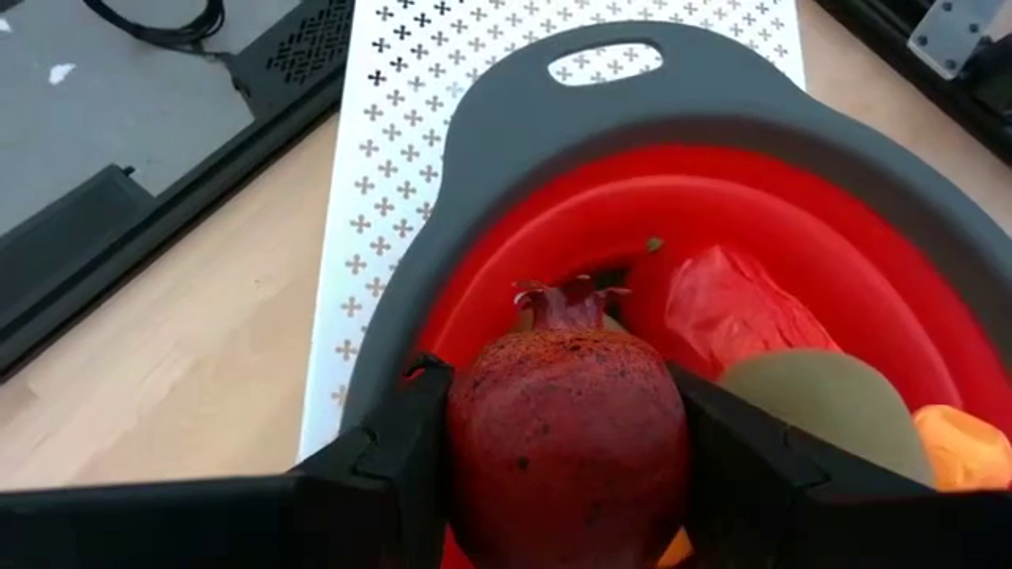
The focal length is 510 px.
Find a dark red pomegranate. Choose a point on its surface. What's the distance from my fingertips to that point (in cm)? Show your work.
Where the fingertips would meet: at (557, 379), depth ≈ 11.0 cm
Dark red pomegranate: at (565, 425), depth ≈ 7.7 cm
Ahead = object depth - fingertip depth = 7.7 - 11.0 = -3.3 cm
Right of the fingertips ≈ -0.2 cm
Down from the fingertips ≈ 0.1 cm
Straight-line distance = √(ahead² + right² + down²) = √((-3.3)² + (-0.2)² + 0.1²) = 3.3 cm
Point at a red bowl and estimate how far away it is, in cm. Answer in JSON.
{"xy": [886, 285], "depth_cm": 16.3}
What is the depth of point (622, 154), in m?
0.143
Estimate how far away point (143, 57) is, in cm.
103.5
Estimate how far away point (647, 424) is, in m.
0.078
